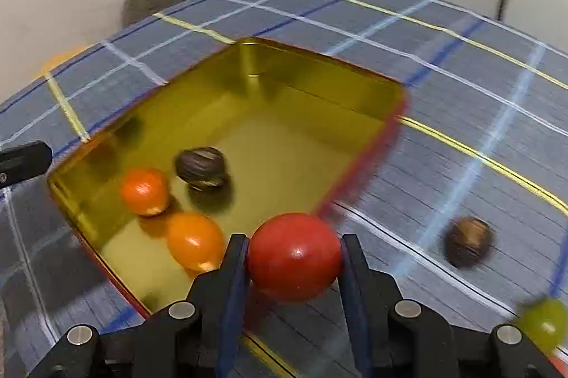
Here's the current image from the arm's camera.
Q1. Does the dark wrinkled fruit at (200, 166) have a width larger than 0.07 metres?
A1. no

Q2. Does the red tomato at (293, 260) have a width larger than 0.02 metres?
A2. yes

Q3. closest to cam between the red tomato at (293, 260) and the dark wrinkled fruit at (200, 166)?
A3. red tomato

